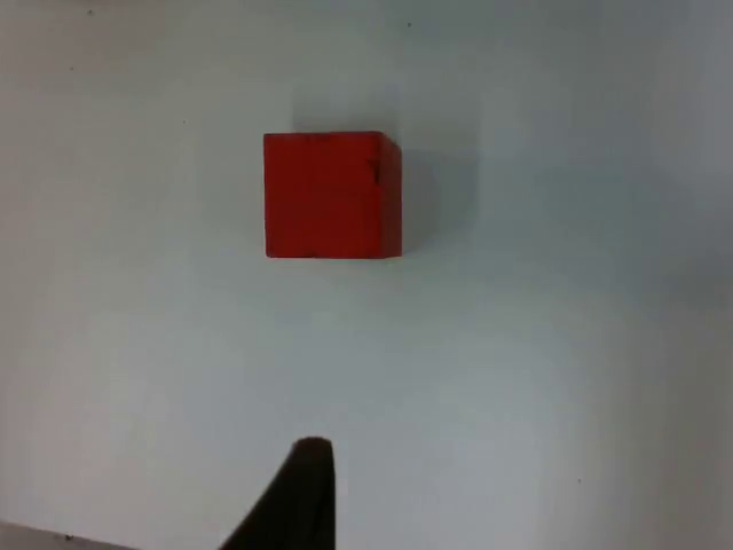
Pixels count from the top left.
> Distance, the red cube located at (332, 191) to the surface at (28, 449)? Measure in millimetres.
224 mm
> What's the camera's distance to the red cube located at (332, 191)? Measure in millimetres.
272 mm
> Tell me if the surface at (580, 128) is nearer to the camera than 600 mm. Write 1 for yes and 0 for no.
1
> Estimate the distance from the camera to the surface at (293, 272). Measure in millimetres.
330 mm
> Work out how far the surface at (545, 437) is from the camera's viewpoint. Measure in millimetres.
309 mm
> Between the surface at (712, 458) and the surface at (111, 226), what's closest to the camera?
The surface at (712, 458)
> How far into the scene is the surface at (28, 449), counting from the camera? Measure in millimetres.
367 mm
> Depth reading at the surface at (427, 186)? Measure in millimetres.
315 mm
